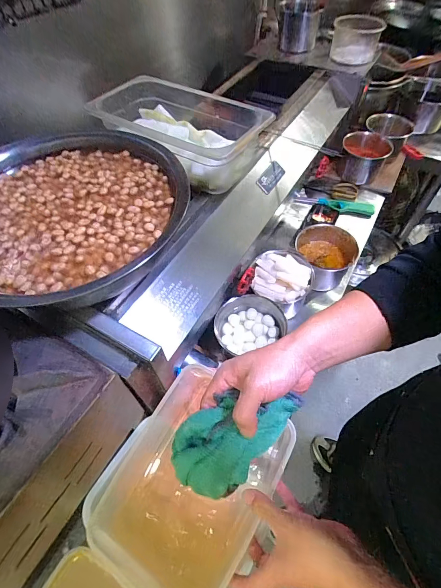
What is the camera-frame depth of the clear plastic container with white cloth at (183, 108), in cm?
58.9
